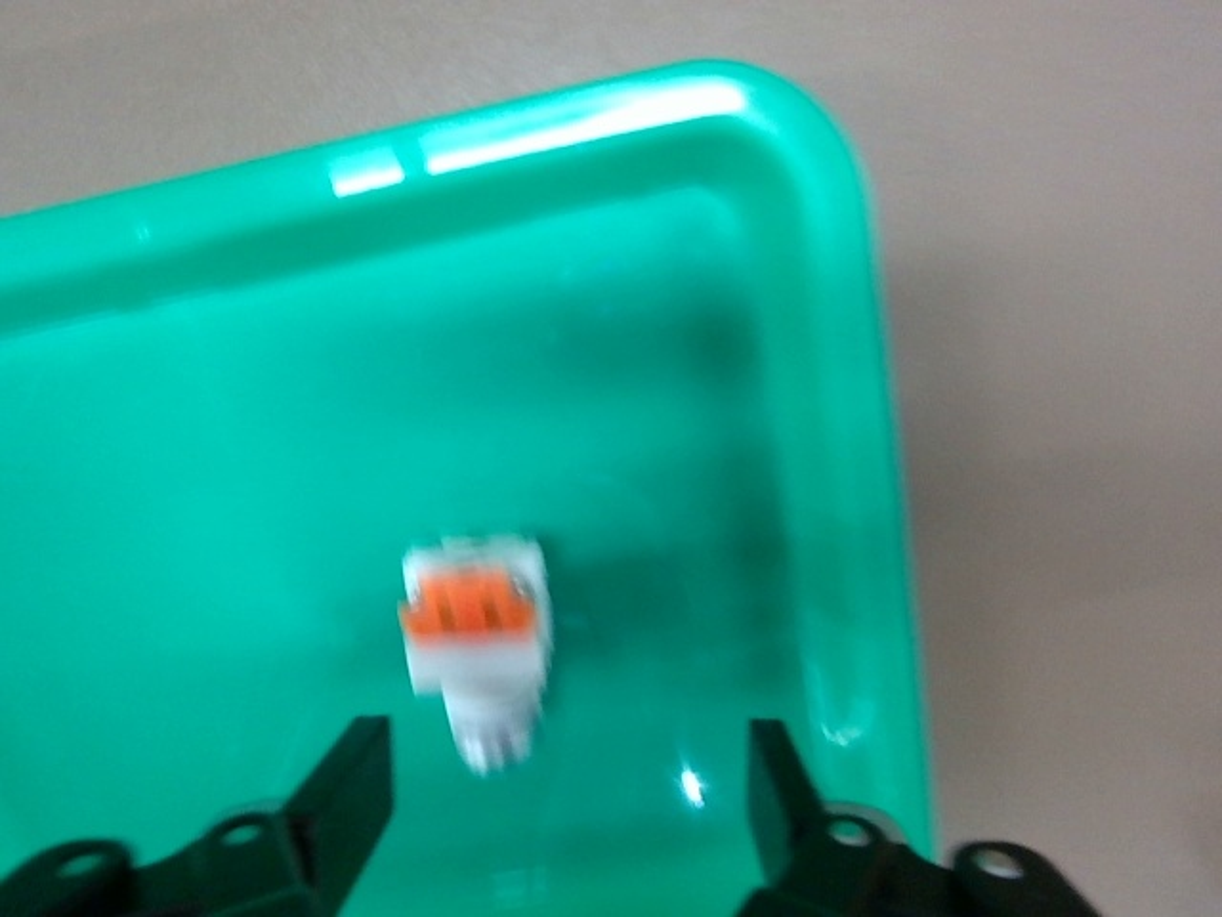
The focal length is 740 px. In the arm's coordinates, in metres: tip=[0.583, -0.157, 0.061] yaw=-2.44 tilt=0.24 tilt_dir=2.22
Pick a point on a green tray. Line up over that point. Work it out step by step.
Green tray: pixel (231, 383)
Spot straight below the gripper: (586, 592)
Gap right in the picture ≈ -0.099 m
Gap up in the picture ≈ 0.068 m
Picture right, in the arm's axes = (cos(yaw), sin(yaw)) = (cos(-2.44), sin(-2.44)) = (-0.764, -0.645)
Picture up, in the arm's axes = (-sin(yaw), cos(yaw)) = (0.645, -0.764)
Move = gap right × picture right + gap up × picture up = -0.099 × (-0.764, -0.645) + 0.068 × (0.645, -0.764) = (0.119, 0.012) m
Target = tip + move = (0.583, -0.157) + (0.119, 0.012) = (0.702, -0.145) m
Distance to move = √(0.119² + 0.012²) = 0.120 m
Lined up before moving (within 0.02 m)? 0.120 ≥ 0.02, so no
